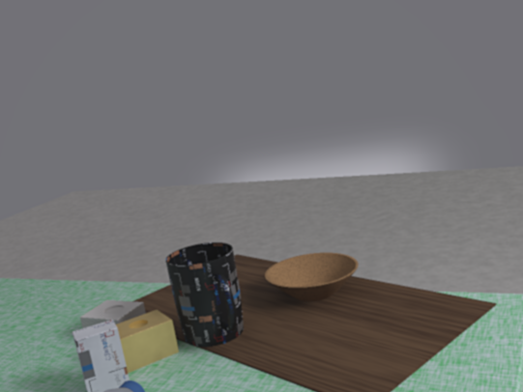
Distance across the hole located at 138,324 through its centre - 24 mm
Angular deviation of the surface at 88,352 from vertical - 0 degrees
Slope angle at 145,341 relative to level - 90 degrees
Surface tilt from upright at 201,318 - 3 degrees
